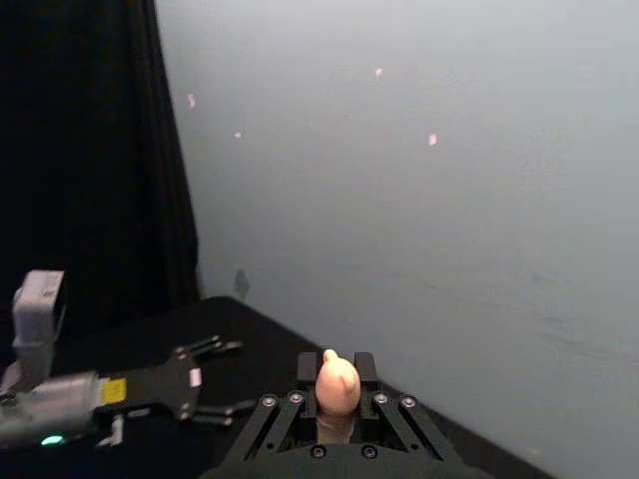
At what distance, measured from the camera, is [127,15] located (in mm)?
858

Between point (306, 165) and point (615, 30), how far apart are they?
41.1 centimetres

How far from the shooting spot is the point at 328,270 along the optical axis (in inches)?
25.38

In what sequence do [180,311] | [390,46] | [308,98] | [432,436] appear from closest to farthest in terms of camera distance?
[432,436]
[390,46]
[308,98]
[180,311]

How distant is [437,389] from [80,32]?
95.6cm

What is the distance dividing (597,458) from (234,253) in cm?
69.7

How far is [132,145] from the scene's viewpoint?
911 millimetres

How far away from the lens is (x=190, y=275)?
3.346 feet

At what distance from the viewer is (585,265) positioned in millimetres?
364

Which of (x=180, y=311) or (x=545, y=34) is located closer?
(x=545, y=34)

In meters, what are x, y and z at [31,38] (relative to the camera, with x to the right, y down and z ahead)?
(-0.559, -0.395, 0.763)

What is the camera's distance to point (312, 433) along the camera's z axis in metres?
0.13

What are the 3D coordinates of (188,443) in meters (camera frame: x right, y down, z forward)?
(-0.162, 0.257, 0.491)

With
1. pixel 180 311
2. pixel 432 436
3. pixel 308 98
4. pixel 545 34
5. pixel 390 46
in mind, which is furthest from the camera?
pixel 180 311

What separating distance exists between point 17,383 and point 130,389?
93mm

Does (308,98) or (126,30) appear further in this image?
(126,30)

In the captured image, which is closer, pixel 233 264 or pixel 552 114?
pixel 552 114

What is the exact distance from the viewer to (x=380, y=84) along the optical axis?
490 millimetres

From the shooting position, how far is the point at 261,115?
2.261 ft

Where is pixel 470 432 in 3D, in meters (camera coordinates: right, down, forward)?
(0.191, 0.240, 0.485)

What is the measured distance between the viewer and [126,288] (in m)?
0.95

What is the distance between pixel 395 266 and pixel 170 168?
2.114ft

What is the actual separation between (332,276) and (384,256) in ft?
0.40
